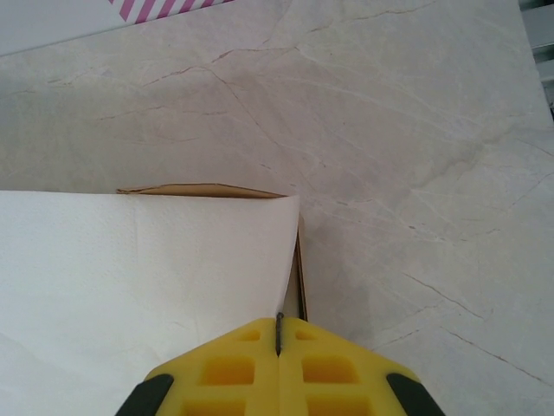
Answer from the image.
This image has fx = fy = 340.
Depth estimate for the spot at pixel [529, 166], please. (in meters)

0.152 m

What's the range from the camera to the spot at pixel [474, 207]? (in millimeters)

152 mm

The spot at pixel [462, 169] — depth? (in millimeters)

155 mm

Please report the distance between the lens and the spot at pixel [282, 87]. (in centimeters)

16.9 cm

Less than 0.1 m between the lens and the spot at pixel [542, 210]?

no

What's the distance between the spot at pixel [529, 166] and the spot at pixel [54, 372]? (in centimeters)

24.0 cm

